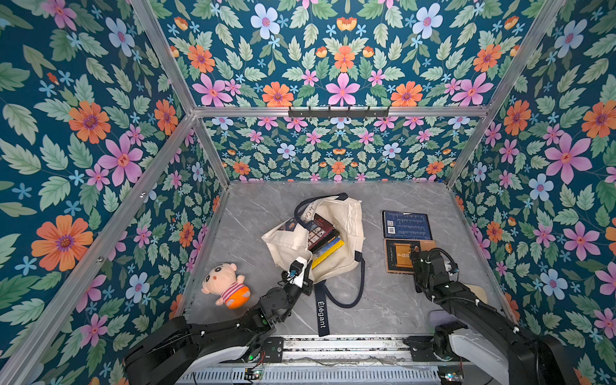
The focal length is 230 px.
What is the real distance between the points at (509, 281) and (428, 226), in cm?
34.3
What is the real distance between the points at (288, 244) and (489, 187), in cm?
86.3
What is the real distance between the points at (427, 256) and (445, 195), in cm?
61.2
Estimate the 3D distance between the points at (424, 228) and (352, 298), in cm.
43.9
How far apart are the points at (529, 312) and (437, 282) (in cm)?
42.6
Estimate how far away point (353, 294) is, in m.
0.87
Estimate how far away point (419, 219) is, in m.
1.05
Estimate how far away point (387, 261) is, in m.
0.94
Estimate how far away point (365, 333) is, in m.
0.78
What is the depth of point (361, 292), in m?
0.86
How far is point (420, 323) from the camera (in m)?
0.81
